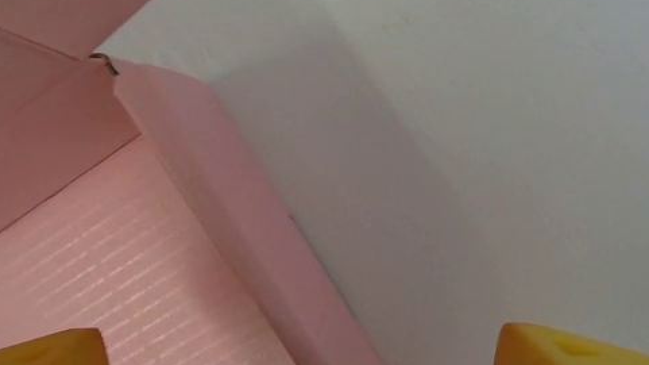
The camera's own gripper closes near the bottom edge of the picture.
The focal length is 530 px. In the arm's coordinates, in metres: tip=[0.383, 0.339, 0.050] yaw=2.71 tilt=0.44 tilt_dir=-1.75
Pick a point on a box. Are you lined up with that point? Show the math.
Box: at (135, 288)
Where the gripper would land: (317, 305)
Gap right in the image ~ -0.044 m
Gap up in the image ~ 0.003 m
Image right, in the arm's axes = (cos(yaw), sin(yaw)) = (cos(2.71), sin(2.71)) = (-0.908, 0.418)
Image up, in the arm's axes = (-sin(yaw), cos(yaw)) = (-0.418, -0.908)
Move = gap right * image right + gap up * image up = -0.044 * (-0.908, 0.418) + 0.003 * (-0.418, -0.908) = (0.039, -0.021) m
Goal = tip + move = (0.383, 0.339) + (0.039, -0.021) = (0.422, 0.318) m
Distance to move = sqrt(0.039**2 + (-0.021)**2) = 0.044 m
Lined up (within 0.02 m)? 0.044 >= 0.02, so no
